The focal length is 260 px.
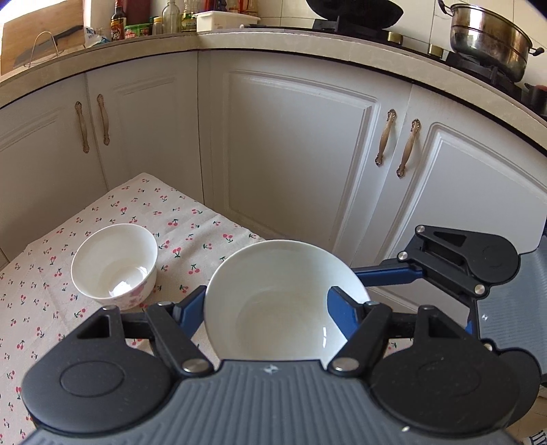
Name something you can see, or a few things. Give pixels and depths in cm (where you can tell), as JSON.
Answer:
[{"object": "white bowl", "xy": [283, 301], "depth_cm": 17.7}, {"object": "cherry-print tablecloth", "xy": [44, 308]}]

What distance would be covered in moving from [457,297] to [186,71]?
0.85m

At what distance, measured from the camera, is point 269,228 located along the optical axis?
0.92m

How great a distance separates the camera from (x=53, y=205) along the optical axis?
0.49 metres

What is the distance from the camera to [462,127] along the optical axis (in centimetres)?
38.3

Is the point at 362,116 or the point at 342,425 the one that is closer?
the point at 342,425

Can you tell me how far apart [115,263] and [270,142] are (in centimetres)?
55.8

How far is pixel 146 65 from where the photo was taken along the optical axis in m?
0.53

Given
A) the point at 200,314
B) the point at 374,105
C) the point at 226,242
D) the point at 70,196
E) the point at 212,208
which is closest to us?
the point at 200,314

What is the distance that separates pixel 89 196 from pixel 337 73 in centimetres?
72.3

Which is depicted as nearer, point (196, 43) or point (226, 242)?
point (226, 242)

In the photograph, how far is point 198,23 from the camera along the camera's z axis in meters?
0.64

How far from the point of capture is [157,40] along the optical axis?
47.3cm

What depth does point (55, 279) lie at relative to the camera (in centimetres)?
26.1

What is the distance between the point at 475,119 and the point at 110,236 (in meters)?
0.67

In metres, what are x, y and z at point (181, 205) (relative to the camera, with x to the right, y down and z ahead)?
(-0.148, -0.041, 0.400)

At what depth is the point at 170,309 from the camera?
104 millimetres

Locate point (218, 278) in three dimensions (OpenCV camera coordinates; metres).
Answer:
(-0.032, 0.029, 0.149)
